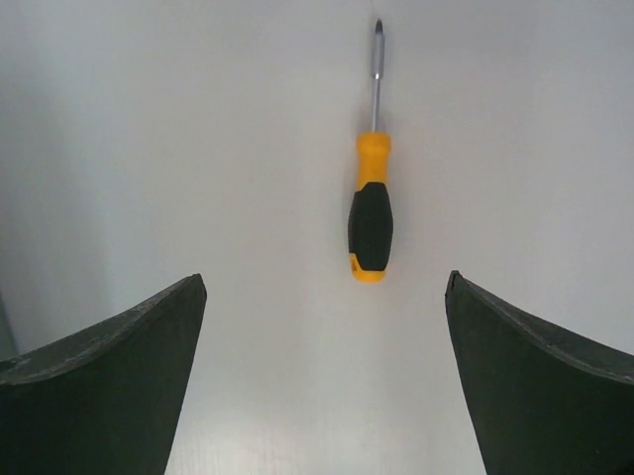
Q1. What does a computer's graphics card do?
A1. It produces the images that are shown on the screen.

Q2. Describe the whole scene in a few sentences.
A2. A screwdriver with a yellow and black handle lies on a plain, pale surface, its tip pointing toward the top of the picture. Two dark gripper fingers reach in from the lower left and lower right corners. Nothing else is lying on the surface.

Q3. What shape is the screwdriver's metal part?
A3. Long, thin and straight

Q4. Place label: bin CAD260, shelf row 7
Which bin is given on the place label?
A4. CAD260

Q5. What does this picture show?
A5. It shows a yellow and black screwdriver on a pale surface, seen between two dark gripper fingers.

Q6. Any idea how far the thin shaft @ (376, 79) is from the screwdriver @ (370, 173) (mm)?
A6. The distance is about 76 mm.

